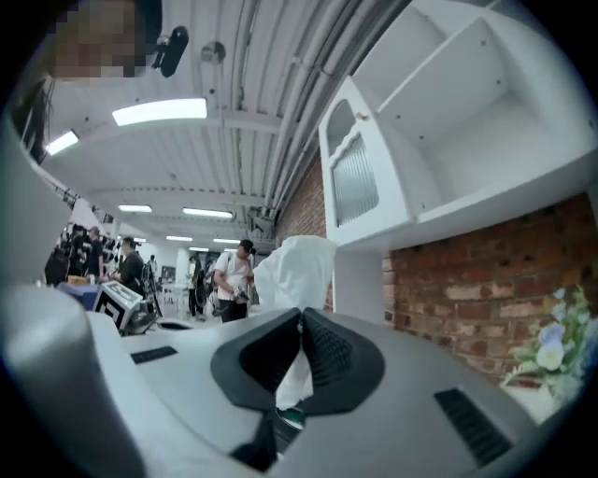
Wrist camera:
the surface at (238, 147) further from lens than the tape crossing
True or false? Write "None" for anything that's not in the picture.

None

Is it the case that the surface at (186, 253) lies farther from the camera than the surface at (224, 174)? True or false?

true

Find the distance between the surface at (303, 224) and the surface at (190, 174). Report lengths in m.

2.4 m

